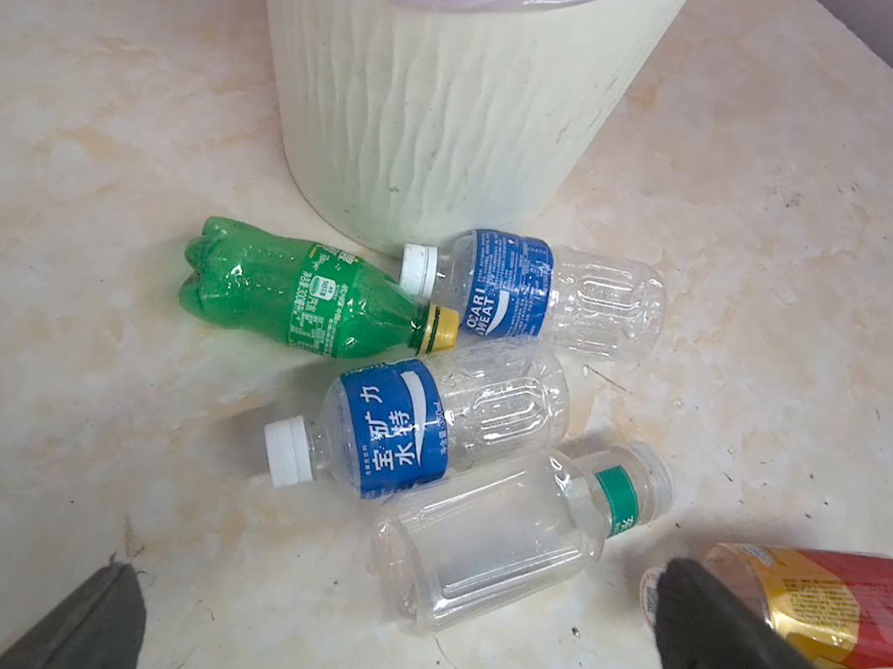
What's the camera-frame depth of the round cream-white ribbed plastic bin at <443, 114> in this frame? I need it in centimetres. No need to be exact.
Depth: 28 centimetres.
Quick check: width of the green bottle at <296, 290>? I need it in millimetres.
Best guess: 55 millimetres.
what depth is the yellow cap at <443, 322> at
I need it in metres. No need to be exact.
It's 0.33 metres away.
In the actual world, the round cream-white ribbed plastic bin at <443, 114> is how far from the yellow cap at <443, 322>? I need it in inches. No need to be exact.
About 4 inches.
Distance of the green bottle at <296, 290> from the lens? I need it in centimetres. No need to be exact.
Depth: 31 centimetres.
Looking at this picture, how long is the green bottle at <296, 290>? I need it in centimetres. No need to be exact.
Maybe 16 centimetres.
